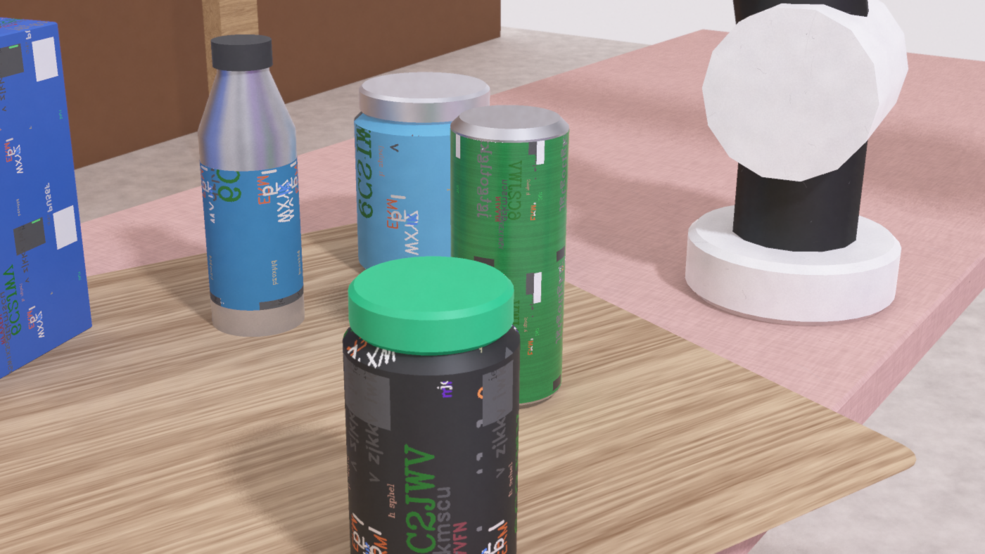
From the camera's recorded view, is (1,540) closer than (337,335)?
Yes

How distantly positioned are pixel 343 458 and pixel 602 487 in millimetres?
112

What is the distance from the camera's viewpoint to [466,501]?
41.7 centimetres

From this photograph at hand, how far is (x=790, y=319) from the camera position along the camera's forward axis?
2.221ft

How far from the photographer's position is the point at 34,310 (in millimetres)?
625

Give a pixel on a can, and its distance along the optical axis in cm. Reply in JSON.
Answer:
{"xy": [516, 223], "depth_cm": 54.6}

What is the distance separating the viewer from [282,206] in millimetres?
643

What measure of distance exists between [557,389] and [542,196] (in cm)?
10.0

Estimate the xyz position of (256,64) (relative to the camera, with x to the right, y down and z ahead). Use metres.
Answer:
(-0.117, -0.105, 0.621)

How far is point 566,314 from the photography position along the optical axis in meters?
0.691

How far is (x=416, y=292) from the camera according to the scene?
410 millimetres

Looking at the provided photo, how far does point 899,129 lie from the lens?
3.578ft

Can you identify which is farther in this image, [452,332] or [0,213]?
[0,213]

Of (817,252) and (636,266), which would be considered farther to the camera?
(636,266)

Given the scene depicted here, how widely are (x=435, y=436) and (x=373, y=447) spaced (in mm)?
23

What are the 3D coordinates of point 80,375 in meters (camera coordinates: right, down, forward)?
(-0.202, 0.048, 0.614)

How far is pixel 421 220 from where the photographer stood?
27.88 inches

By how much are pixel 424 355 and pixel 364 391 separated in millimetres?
25
